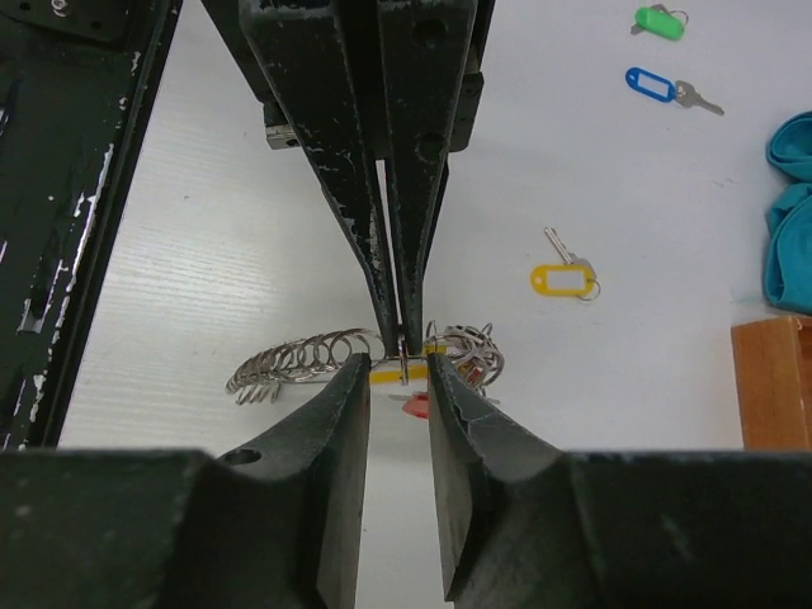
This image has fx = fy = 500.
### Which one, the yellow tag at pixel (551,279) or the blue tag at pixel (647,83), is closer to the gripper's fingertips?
yellow tag

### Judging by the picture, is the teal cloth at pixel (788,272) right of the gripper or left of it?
right

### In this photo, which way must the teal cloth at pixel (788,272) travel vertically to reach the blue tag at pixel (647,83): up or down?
up

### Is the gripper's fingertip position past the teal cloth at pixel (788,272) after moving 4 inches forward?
No.

